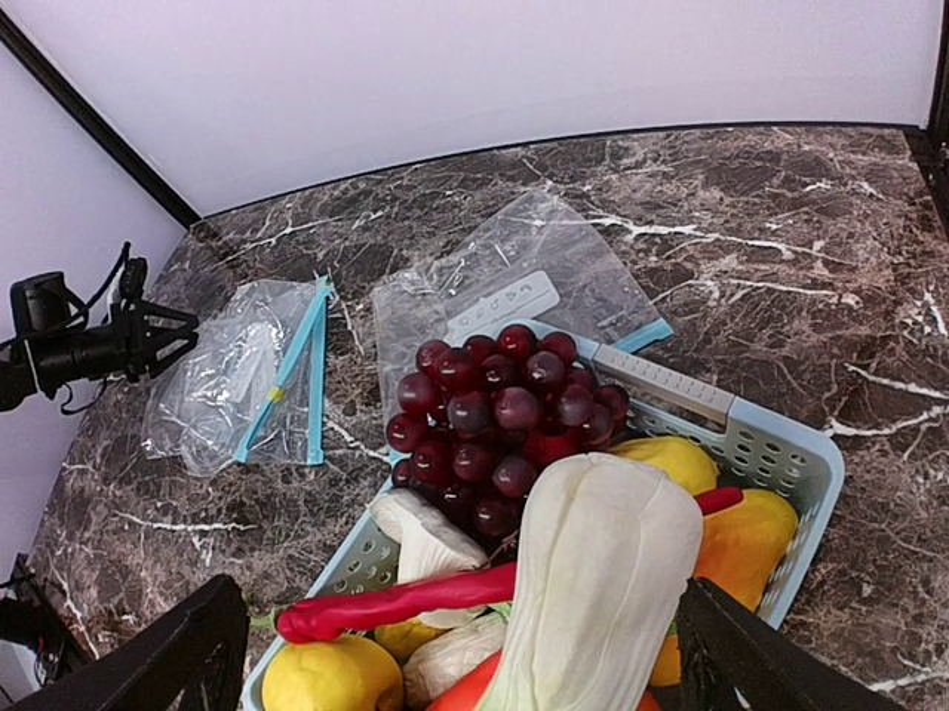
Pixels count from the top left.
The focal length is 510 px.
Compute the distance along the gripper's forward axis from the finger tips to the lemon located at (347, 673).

Roughly 6.5 cm.

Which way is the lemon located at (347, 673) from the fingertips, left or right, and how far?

Left: 5.7 cm.

